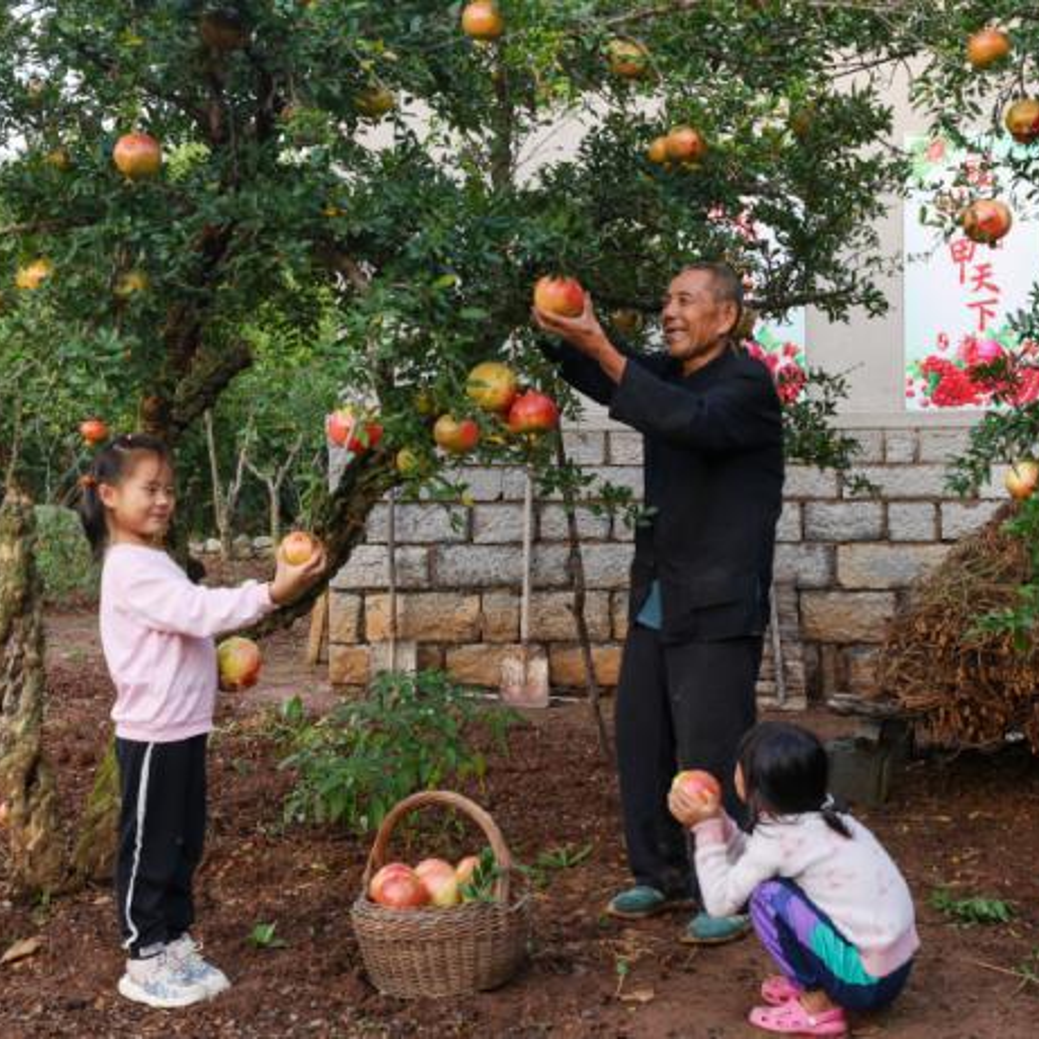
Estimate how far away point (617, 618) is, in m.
8.109
